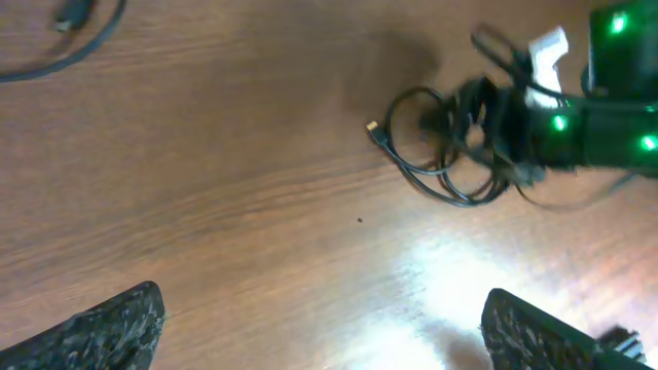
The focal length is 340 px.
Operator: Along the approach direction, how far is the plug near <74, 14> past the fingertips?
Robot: 10.4 in forward.
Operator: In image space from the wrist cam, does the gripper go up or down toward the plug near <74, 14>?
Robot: Shift up, then it points at the plug near <74, 14>.
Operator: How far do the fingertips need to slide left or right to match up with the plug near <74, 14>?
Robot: Looks like 9.1 in left.
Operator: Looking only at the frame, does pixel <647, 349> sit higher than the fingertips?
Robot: No.
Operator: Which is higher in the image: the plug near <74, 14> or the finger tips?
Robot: In the image, the plug near <74, 14> appears higher than the finger tips.
